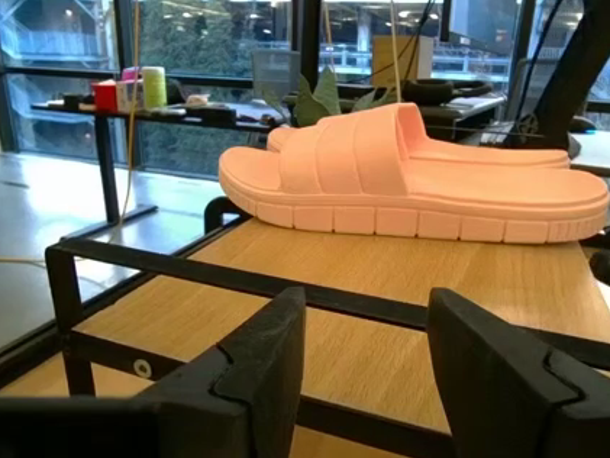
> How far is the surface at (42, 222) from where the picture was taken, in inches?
About 116.3in
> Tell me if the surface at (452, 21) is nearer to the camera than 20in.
No
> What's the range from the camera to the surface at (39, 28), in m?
About 3.796m
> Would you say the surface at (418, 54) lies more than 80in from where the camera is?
No
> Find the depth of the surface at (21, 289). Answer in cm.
About 221.1cm
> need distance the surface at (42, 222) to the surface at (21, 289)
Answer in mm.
About 865mm
